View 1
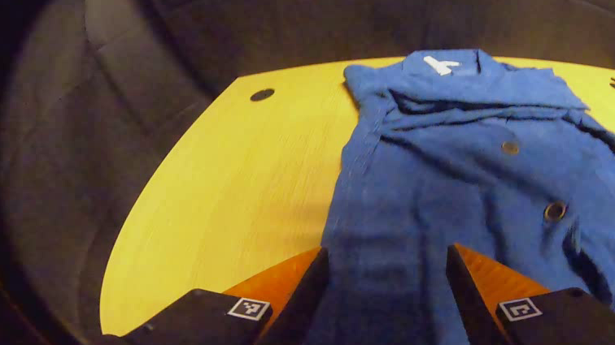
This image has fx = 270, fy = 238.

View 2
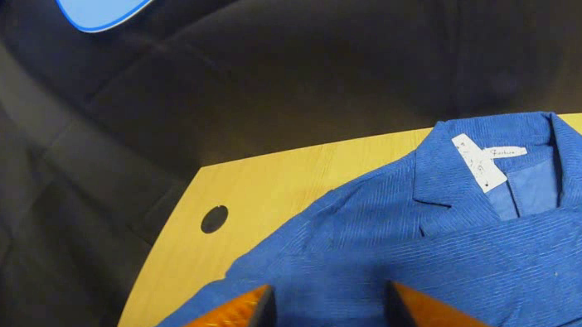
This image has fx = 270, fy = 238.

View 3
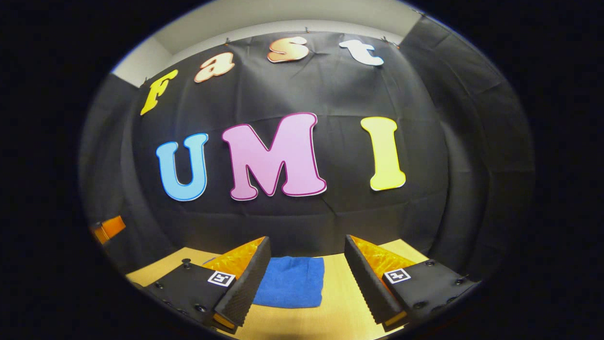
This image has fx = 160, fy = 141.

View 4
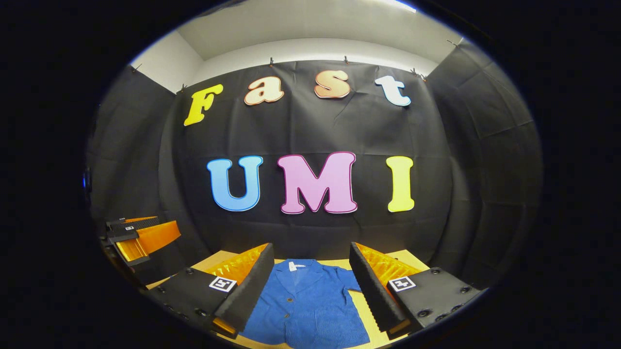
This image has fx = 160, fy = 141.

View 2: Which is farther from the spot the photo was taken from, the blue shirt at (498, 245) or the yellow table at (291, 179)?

the yellow table

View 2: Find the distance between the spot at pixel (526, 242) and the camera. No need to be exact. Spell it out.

fourteen centimetres

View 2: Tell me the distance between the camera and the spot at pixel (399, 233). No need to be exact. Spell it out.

twenty-two centimetres

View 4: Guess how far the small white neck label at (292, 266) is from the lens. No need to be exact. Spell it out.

sixty-one centimetres

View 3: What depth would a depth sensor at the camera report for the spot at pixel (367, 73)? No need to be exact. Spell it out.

fifty-one centimetres

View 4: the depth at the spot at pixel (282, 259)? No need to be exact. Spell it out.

seventy-one centimetres

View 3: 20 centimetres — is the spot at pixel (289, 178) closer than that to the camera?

no

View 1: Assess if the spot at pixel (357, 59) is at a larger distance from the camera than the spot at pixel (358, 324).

yes

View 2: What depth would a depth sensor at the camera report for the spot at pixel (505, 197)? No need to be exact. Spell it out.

nineteen centimetres

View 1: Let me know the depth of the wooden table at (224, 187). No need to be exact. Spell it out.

thirty-three centimetres

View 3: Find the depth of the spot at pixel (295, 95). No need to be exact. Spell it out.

fifty-one centimetres

